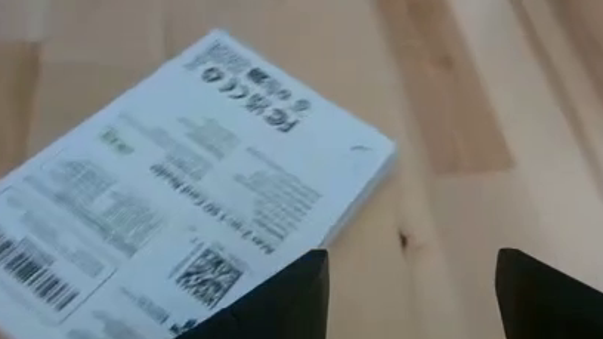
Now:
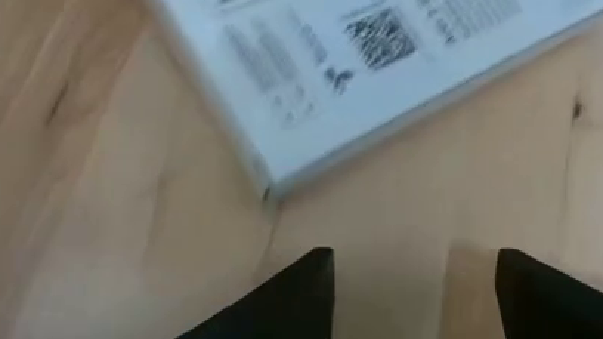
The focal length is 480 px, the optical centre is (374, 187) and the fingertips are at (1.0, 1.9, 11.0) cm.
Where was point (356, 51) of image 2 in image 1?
[192, 299]
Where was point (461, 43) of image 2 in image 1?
[279, 249]
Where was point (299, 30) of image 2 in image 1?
[136, 303]
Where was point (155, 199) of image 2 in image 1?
out of view
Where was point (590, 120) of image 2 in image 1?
[417, 244]
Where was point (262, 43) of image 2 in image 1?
[107, 331]
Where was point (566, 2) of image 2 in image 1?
[356, 167]
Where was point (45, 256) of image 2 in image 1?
out of view
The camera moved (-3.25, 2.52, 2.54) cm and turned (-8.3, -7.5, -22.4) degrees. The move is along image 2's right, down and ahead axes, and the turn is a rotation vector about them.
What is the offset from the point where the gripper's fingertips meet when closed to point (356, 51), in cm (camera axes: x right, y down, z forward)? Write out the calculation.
Same point in image 1: (192, 299)
Lens distortion: small
Without the rotation = (192, 299) rotated by (8.3, 7.5, 22.4) degrees = (247, 165)
Shift in y = 165 - 51 = 114 px
Pixels from centre = 165 - 187 = -22 px
Depth = (focal length × move down - pixels from centre × move ahead) / shift = (480 × 2.52 - (-22) × 2.54) / 114 = (1209.6 - (-55.88)) / 114 = 1265.48 / 114 = 11.1 cm
Right of the camera = (x - centre x) × depth / focal length = (356 - 374) × 11.1 / 480 = -0.4 cm
Down from the camera = (y - centre y) × depth / focal length = (51 - 187) × 11.1 / 480 = -3.1 cm
From the fingertips = (right, down, depth) - fingertips = (-0.4, -3.1, 11.1) - (1.0, 1.9, 11.0) = (-1.4, -5.0, 0.1) cm
Would the fingertips close on that exact spot? no
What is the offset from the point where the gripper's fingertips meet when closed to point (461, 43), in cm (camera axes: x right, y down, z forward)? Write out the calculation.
Same point in image 1: (279, 249)
Lens distortion: small
Without the rotation = (279, 249) rotated by (8.3, 7.5, 22.4) degrees = (339, 152)
Shift in x = 339 - 461 = -122 px
Pixels from centre = 339 - 374 = -35 px
Depth = (focal length × move right - pixels from centre × move ahead) / shift = (480 × (-3.25) - (-35) × 2.54) / (-122) = (-1560 - (-88.9)) / (-122) = -1471.1 / (-122) = 12.1 cm
Right of the camera = (x - centre x) × depth / focal length = (461 - 374) × 12.1 / 480 = 2.2 cm
Down from the camera = (y - centre y) × depth / focal length = (43 - 187) × 12.1 / 480 = -3.6 cm
From the fingertips = (right, down, depth) - fingertips = (2.2, -3.6, 12.1) - (1.0, 1.9, 11.0) = (1.2, -5.5, 1.1) cm
Would the fingertips close on that exact spot? no
